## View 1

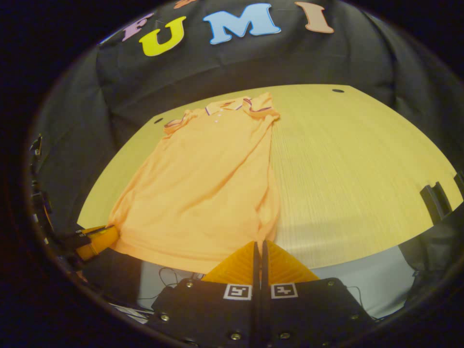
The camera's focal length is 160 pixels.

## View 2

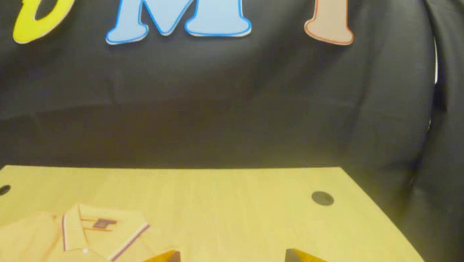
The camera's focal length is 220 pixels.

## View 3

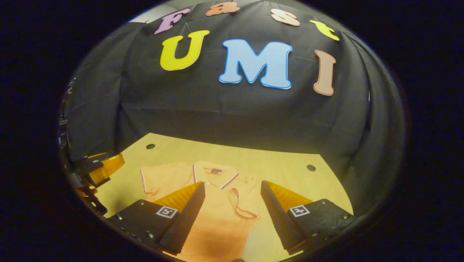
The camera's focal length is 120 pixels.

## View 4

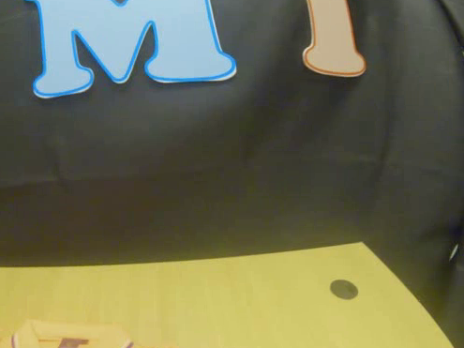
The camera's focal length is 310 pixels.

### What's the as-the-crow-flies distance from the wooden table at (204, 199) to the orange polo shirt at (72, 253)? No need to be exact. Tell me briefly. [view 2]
Around 28cm.

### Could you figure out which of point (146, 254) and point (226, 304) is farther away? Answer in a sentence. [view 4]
Point (146, 254) is further.

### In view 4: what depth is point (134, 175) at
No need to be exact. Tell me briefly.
Looks like 50cm.

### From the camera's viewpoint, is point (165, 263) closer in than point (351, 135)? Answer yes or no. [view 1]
yes

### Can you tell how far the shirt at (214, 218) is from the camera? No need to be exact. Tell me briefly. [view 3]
Roughly 23cm.

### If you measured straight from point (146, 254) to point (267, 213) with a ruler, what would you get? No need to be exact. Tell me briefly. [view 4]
approx 25cm

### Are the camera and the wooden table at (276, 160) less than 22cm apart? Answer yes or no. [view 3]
no

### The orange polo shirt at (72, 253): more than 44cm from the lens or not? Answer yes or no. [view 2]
no

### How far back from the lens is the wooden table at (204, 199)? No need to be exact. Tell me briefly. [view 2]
About 40cm from the camera.

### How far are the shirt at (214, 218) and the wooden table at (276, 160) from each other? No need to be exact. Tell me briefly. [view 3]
~39cm

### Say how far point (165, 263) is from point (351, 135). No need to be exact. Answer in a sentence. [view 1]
They're about 42cm apart.

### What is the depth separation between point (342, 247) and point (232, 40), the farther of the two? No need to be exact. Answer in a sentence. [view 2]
Point (232, 40) is 17cm farther back.

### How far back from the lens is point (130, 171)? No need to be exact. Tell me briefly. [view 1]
Around 38cm.

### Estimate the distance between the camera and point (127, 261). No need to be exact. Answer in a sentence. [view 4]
Point (127, 261) sits about 53cm away.

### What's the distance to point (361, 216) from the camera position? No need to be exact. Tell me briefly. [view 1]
Looks like 13cm.

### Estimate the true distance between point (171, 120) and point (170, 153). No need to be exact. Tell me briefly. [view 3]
Just about 26cm.

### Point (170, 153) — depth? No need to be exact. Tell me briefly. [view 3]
Estimated at 48cm.

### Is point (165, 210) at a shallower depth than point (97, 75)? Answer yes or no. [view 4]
no

